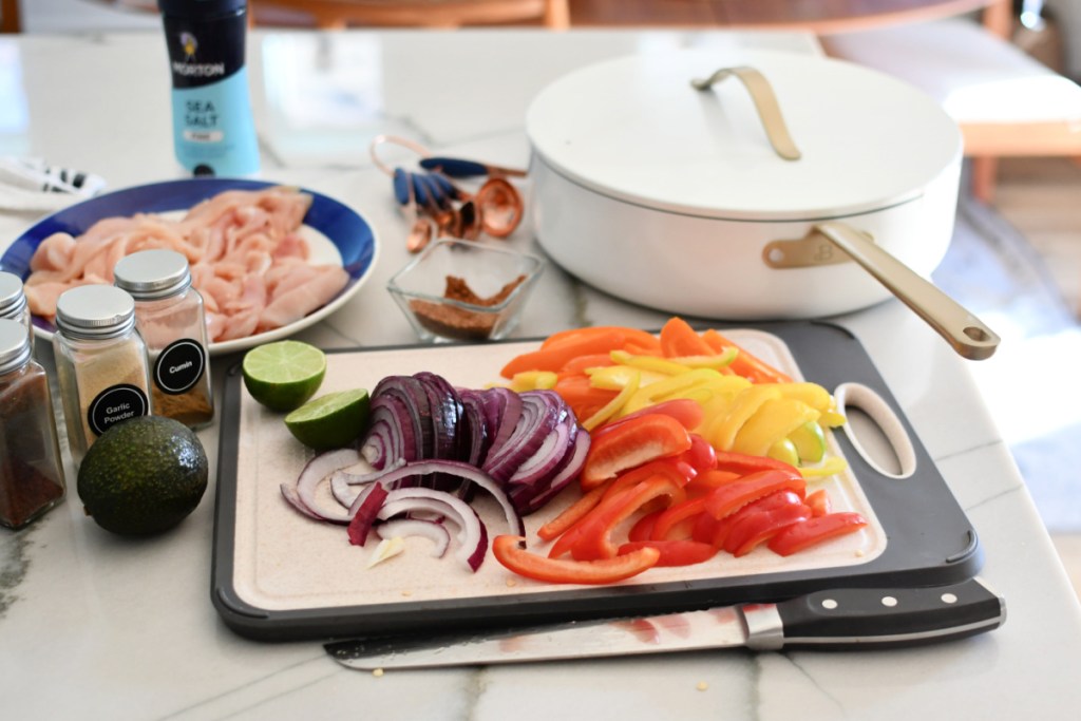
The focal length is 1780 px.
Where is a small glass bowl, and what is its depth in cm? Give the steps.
Position in the image: (465, 290)
Opposite edges: (395, 299), (535, 282)
Size in pixels = √((535 - 395)² + (299 - 282)²) = 141 px
True size ≈ 9.1 cm
Distance from the camera = focal length · true size / size in pixels = 1780 · 9.1 / 141 = 114.9 cm
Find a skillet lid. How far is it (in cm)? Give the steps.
Position in the image: (731, 137)
Opposite edges: (527, 125), (958, 147)
Size in pixels = √((958 - 527)² + (147 - 125)²) = 432 px
True size ≈ 28.8 cm
Distance from the camera = focal length · true size / size in pixels = 1780 · 28.8 / 432 = 118.7 cm
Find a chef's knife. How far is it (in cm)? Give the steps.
Position in the image: (708, 627)
Opposite edges: (329, 655), (1000, 605)
Size in pixels = √((1000 - 329)² + (655 - 605)²) = 673 px
True size ≈ 34.1 cm
Distance from the camera = focal length · true size / size in pixels = 1780 · 34.1 / 673 = 90.2 cm
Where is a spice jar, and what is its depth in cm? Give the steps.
Position in the image: (171, 331)
Opposite edges: (149, 252), (194, 427)
Size in pixels = √((194 - 149)² + (427 - 252)²) = 181 px
True size ≈ 10.2 cm
Distance from the camera = focal length · true size / size in pixels = 1780 · 10.2 / 181 = 100.3 cm
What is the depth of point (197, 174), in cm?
132.0
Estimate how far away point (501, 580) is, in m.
0.92
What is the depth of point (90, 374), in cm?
95.6
